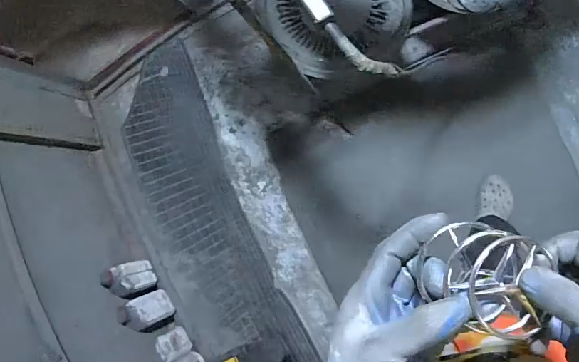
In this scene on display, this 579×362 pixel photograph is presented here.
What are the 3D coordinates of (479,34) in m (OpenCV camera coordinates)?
(0.510, -0.438, 1.117)

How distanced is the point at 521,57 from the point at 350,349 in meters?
1.13

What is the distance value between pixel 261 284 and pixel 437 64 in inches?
31.74

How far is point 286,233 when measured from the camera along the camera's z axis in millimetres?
1263

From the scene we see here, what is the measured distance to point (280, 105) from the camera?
1283 mm

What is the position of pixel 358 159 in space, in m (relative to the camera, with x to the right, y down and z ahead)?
(0.189, -0.061, 1.198)

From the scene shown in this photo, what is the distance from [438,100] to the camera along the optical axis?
1153 mm

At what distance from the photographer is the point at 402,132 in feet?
3.83

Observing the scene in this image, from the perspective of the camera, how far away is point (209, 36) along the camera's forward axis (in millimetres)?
1364

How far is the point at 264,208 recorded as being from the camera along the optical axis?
1287 millimetres

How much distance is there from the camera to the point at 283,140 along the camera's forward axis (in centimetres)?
128.6

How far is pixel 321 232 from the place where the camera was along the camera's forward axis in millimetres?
1219

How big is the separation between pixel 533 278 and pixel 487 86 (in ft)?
3.31

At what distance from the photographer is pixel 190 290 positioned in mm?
1324

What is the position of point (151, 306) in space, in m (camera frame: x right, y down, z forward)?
(-0.417, 0.343, 1.199)
